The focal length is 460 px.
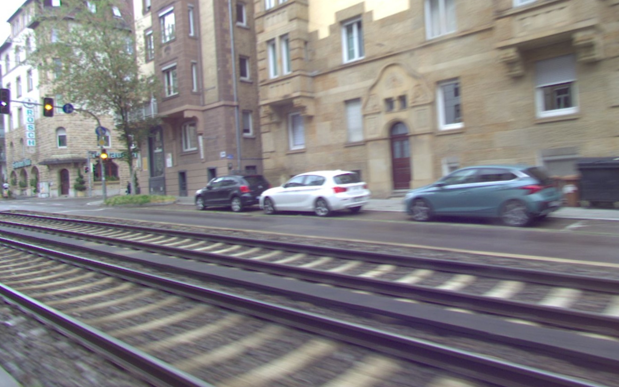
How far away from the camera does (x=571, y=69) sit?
1371cm

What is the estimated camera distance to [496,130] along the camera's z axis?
50.2 feet

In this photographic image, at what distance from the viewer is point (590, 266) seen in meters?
7.12

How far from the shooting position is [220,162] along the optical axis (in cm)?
2665

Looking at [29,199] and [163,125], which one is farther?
[29,199]

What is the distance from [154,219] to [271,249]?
13372mm

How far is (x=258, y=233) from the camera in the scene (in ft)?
46.1

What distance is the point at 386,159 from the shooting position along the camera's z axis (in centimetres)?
1847

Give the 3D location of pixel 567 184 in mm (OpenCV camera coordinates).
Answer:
(8096, -277, 14142)

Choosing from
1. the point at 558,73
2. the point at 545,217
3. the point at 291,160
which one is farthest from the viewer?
the point at 291,160

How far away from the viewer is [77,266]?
10149 mm

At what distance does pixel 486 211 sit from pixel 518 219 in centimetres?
97

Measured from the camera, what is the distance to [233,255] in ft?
33.9

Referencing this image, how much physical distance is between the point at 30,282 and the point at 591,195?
13628mm

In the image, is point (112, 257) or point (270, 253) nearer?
point (270, 253)

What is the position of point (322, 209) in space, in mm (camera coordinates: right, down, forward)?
(434, 485, 14667)

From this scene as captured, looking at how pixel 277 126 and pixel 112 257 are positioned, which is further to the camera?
pixel 277 126

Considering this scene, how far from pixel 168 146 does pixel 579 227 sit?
2540cm

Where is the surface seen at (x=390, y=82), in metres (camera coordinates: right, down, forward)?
(3.22, -4.31, 18.11)

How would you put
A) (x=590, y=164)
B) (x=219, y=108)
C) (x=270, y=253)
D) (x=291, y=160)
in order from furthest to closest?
(x=219, y=108), (x=291, y=160), (x=590, y=164), (x=270, y=253)

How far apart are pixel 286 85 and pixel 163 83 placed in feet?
36.9

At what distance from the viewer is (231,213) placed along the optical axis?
18.5 metres

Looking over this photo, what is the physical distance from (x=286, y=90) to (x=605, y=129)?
42.6 feet
